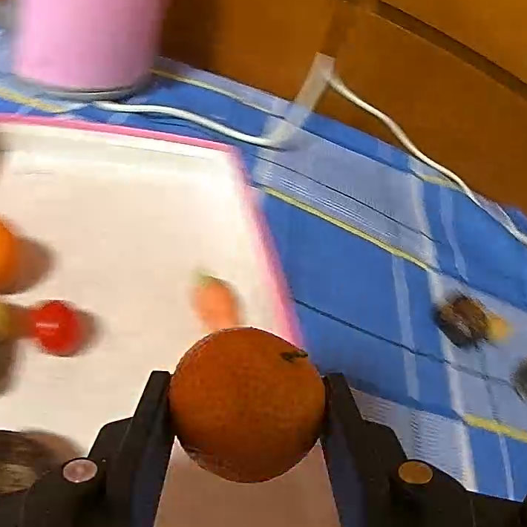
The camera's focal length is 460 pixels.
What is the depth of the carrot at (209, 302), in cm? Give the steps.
True span ≈ 2.4 cm
Opposite edges: (193, 306), (237, 297)
Span in the image = √((237 - 193)² + (306 - 297)²) = 45 px
Depth = focal length · true span / span in the image = 460 · 2.4 / 45 = 24.5 cm
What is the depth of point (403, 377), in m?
0.28
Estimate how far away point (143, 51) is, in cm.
38.9
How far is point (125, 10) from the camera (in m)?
0.34
